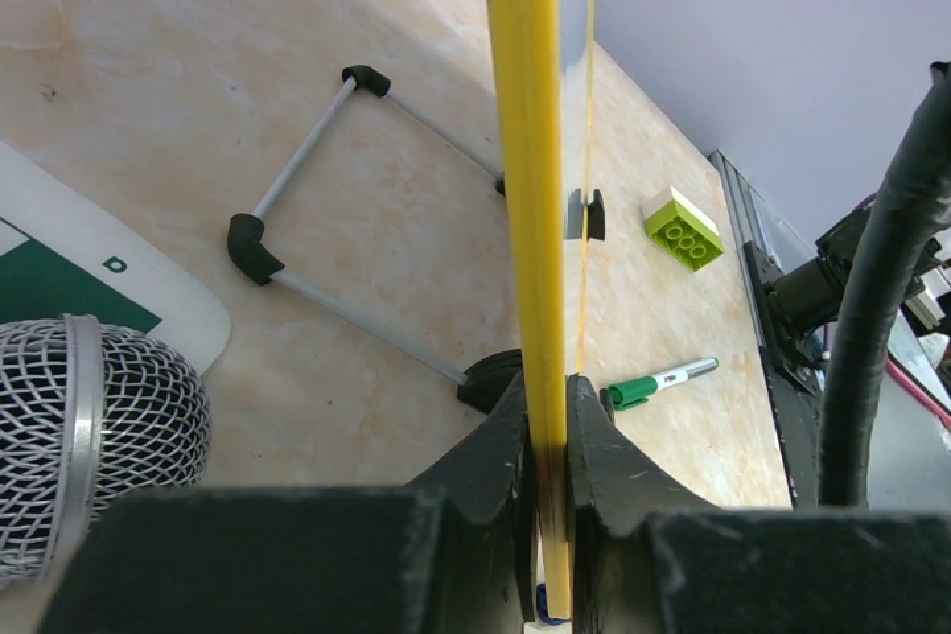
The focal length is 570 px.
To be in line with the marker at pixel 632,392, the fingertips should slide 4.4 centimeters to the right.
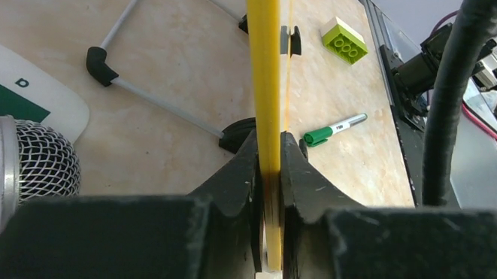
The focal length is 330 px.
To be in line with the green marker at pixel 316,136, the fingertips should slide 4.4 centimeters to the right.
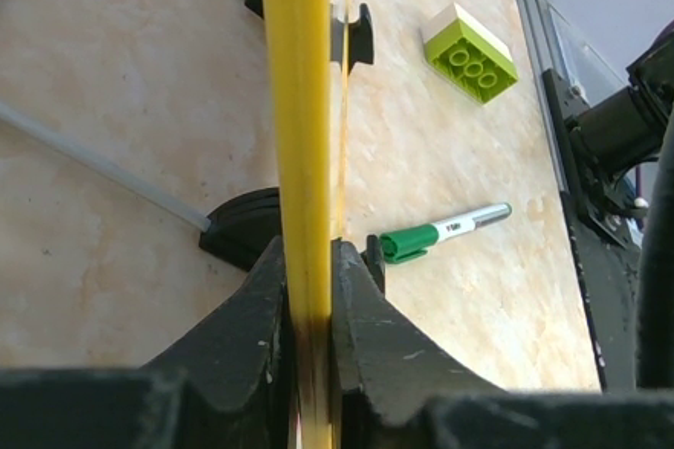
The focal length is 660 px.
To be in line with the marker at pixel 405,242, the fingertips should slide 4.3 centimeters to the right.
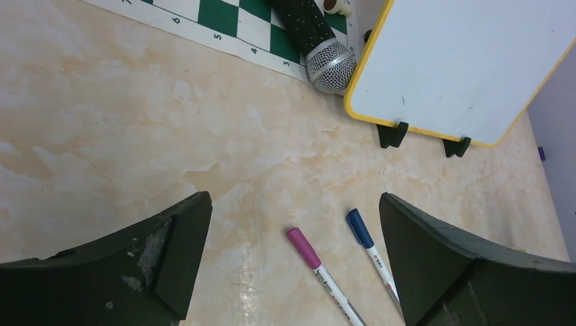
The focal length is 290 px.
To be in line with the magenta marker at pixel 297,238, the fingertips should slide 0.4 centimeters to the right.
